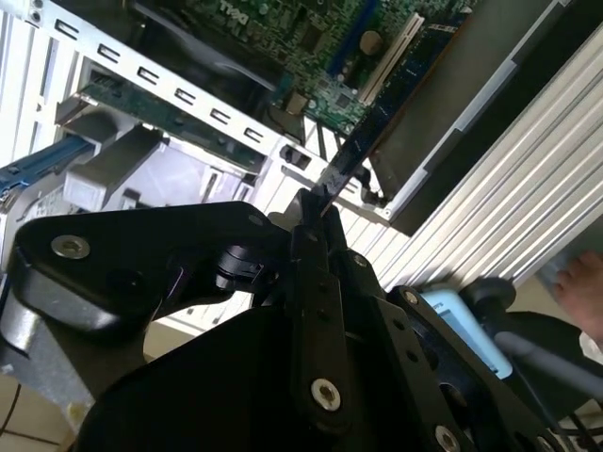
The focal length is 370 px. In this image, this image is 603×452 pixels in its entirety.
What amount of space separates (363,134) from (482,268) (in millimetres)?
421

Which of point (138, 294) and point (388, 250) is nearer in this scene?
point (138, 294)

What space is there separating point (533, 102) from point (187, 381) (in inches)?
17.15

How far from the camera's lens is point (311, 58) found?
34.6 centimetres

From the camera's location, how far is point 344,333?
0.259 ft

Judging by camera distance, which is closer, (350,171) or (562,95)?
(350,171)

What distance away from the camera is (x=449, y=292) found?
47.5 centimetres

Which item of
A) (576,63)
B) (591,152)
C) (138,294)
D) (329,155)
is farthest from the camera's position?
(591,152)

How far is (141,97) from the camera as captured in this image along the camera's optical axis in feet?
1.092

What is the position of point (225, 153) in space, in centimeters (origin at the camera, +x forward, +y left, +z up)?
(33.4, 6.7, 6.5)

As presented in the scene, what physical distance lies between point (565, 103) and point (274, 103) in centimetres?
30.0

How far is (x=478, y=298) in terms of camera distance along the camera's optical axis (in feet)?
1.657

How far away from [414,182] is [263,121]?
106mm

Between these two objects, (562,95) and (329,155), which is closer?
(329,155)

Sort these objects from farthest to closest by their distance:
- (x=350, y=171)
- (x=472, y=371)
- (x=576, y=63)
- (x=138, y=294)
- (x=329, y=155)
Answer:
(x=576, y=63), (x=329, y=155), (x=350, y=171), (x=472, y=371), (x=138, y=294)

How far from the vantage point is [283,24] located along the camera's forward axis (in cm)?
33.1

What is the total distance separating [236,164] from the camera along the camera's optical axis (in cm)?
33.1

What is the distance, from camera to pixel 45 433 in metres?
2.088

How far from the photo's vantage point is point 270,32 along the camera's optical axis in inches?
13.18

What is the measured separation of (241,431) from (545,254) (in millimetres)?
536

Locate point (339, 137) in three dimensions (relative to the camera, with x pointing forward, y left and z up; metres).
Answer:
(0.380, -0.040, 0.090)

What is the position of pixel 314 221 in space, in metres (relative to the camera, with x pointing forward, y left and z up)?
(0.135, -0.005, 0.001)

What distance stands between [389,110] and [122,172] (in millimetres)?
249
